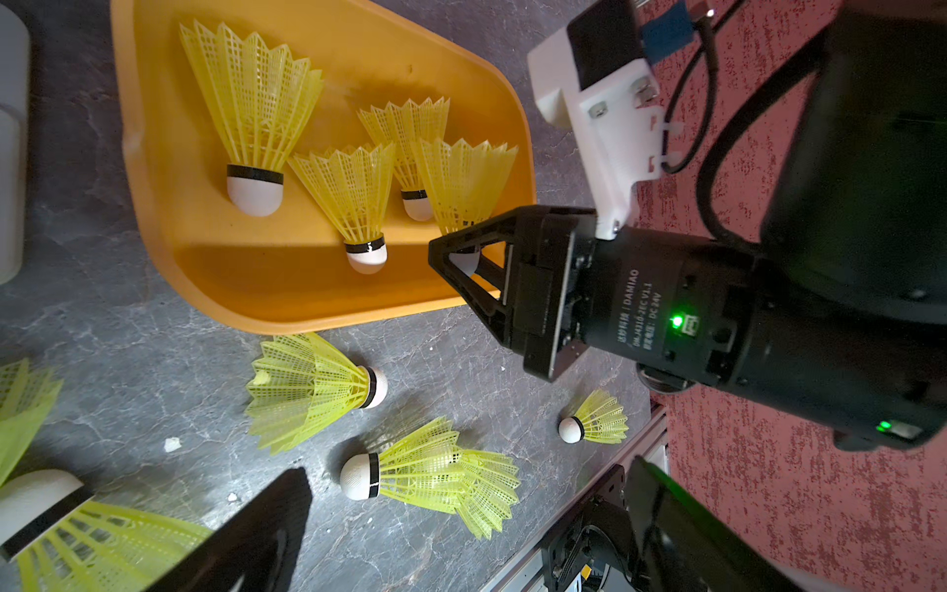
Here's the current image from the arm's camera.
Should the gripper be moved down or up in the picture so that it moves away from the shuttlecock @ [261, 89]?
down
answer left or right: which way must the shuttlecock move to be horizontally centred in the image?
right
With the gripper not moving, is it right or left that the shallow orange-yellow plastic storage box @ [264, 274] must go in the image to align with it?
right
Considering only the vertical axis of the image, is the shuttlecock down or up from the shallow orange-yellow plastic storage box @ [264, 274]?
up
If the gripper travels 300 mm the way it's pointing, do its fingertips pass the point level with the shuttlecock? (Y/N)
Y
